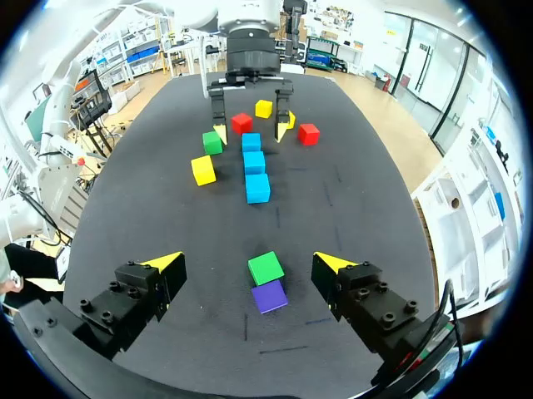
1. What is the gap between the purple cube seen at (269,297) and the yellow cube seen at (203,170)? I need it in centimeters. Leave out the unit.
16.6
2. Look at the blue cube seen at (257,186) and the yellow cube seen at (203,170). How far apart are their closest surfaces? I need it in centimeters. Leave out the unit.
4.9
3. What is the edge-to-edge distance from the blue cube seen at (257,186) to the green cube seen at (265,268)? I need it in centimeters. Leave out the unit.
7.9
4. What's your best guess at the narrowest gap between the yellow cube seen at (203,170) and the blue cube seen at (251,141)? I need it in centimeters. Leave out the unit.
5.5
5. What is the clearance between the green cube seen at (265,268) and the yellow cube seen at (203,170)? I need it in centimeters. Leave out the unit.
13.6
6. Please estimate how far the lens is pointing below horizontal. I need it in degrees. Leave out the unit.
59
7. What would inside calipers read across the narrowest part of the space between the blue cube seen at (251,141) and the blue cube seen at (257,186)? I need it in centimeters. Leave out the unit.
5.9
